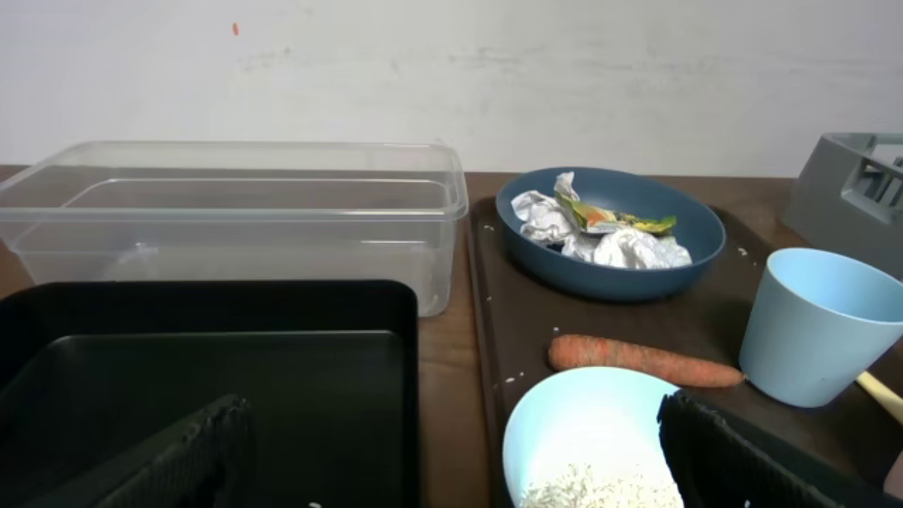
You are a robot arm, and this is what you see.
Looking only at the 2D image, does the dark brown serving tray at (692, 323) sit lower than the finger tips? no
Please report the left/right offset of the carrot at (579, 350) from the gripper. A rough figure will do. right 83 millimetres
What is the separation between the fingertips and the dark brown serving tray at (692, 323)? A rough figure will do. around 329 millimetres
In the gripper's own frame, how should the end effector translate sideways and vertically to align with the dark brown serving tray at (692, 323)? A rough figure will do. right 189 millimetres; down 137 millimetres
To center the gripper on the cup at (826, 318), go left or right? right
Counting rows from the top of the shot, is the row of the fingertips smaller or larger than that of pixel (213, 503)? smaller
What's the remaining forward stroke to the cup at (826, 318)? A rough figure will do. around 141 millimetres
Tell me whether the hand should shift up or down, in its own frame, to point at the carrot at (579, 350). down
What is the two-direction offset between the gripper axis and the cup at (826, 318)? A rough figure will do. right 208 millimetres; down 71 millimetres
